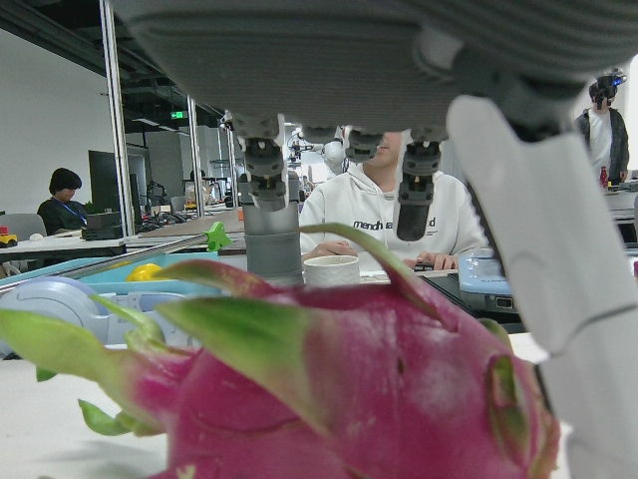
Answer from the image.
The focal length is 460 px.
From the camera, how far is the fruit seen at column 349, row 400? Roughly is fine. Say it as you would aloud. one hundred sixteen millimetres
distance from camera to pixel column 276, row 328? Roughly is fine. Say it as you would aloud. one hundred fifteen millimetres
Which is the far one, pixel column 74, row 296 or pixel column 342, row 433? pixel column 74, row 296
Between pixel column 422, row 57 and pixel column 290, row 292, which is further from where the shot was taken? pixel column 290, row 292
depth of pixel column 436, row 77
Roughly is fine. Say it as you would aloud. eighty-six millimetres
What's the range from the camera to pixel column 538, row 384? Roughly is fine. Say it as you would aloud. seventy-nine millimetres
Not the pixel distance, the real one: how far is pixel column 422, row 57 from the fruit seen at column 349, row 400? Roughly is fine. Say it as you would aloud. eighty-one millimetres
